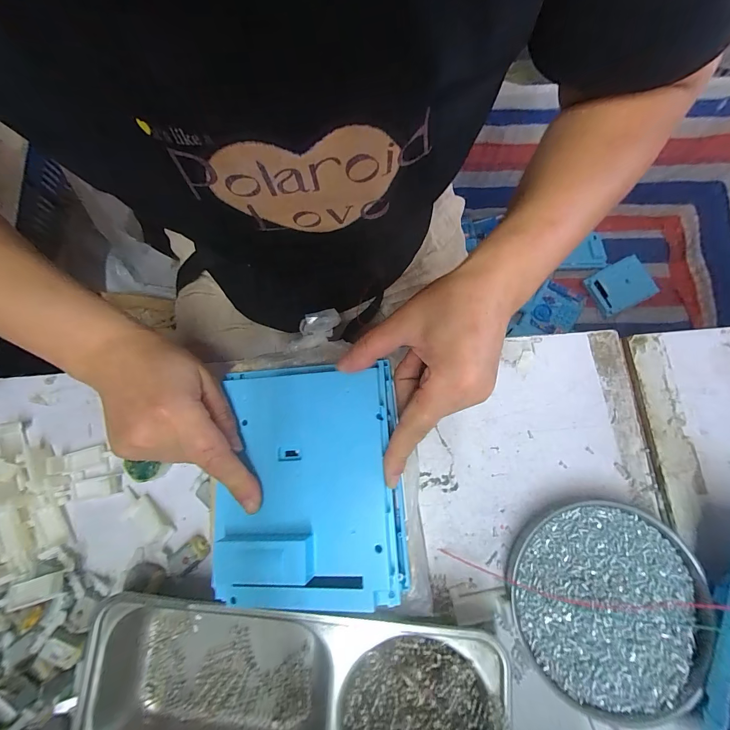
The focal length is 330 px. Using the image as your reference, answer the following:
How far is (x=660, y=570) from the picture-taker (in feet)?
0.81

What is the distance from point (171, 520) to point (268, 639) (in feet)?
0.40

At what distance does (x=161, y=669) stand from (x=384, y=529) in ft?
0.71

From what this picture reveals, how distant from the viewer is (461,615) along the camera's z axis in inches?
10.05

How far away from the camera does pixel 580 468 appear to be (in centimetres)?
28.0

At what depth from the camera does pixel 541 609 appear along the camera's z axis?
0.25 meters

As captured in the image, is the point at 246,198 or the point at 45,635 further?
the point at 45,635

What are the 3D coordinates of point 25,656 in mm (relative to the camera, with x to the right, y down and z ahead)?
(-256, 220, 253)

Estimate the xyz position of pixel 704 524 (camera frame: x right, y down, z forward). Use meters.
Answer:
(0.262, 0.123, 0.258)

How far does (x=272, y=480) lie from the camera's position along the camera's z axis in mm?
228

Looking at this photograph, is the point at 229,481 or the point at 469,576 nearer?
the point at 229,481

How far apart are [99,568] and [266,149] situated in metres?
0.35

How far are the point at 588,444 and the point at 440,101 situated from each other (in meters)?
0.28

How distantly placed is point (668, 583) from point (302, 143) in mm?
377

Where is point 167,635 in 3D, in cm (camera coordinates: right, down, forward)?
(-15.3, 21.0, 25.9)

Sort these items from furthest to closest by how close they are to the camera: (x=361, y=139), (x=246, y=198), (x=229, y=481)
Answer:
(x=229, y=481), (x=246, y=198), (x=361, y=139)

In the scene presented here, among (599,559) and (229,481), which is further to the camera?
(599,559)

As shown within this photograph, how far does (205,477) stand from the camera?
283 mm

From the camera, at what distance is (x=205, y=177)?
175 millimetres

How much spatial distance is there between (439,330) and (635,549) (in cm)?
23.0

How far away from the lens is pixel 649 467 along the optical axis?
277 mm

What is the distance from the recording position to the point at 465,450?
28.8 centimetres

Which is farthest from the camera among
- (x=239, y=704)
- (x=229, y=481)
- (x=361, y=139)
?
(x=239, y=704)
